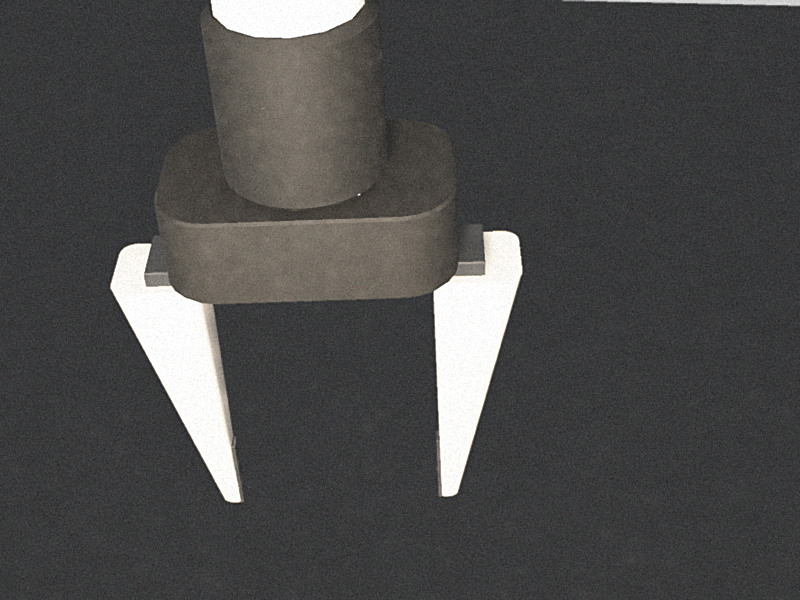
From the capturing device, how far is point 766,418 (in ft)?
7.892

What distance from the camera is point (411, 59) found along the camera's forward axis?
4.065 meters

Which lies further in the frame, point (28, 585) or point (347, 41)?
point (28, 585)

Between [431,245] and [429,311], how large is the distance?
2321 mm

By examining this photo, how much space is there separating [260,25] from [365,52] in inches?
1.29

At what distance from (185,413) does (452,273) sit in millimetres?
122

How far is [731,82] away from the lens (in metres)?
3.873

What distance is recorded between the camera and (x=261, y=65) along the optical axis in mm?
389

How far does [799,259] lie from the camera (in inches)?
115.32

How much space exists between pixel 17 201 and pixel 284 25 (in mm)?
2970

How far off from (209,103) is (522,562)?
2064mm

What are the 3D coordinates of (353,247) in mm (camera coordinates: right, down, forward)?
(-15, -16, 424)

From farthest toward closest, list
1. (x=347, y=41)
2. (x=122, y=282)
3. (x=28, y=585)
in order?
1. (x=28, y=585)
2. (x=122, y=282)
3. (x=347, y=41)

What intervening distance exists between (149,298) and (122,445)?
1.951 m

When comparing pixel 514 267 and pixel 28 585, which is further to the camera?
pixel 28 585

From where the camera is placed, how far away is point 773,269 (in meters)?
2.890

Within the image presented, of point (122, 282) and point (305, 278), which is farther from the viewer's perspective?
point (122, 282)

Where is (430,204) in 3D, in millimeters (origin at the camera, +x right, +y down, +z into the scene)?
(9, -30, 422)

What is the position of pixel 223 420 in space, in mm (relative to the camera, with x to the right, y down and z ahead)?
(-65, 45, 503)

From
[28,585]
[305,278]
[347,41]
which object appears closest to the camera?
[347,41]

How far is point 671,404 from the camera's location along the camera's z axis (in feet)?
8.027

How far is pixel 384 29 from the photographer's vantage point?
4314mm

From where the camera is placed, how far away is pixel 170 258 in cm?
43.5
